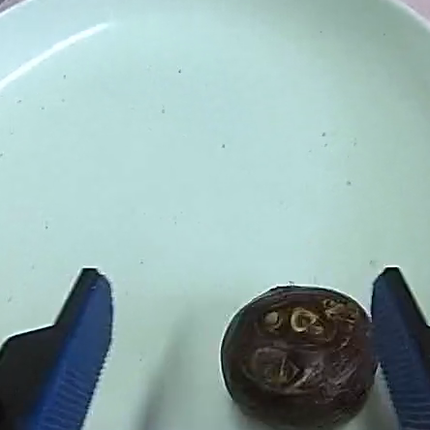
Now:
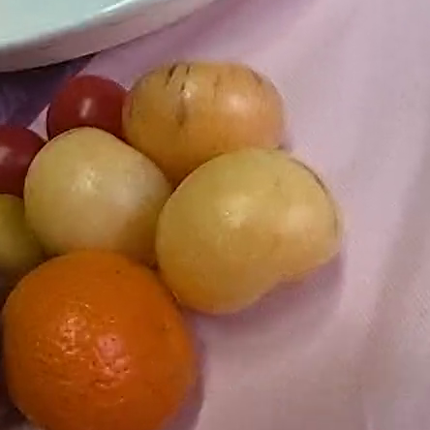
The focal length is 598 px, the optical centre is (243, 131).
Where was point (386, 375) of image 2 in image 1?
out of view
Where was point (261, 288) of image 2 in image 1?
out of view
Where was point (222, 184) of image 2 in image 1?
out of view
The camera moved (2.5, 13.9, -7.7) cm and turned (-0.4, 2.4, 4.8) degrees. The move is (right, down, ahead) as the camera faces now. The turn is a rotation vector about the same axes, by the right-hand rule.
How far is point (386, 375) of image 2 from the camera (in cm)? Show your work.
In image 1: out of view, so can't triangulate
Depth by eye ≈ 12.3 cm
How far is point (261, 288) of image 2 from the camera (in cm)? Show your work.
In image 1: out of view, so can't triangulate
Depth by eye ≈ 12.5 cm
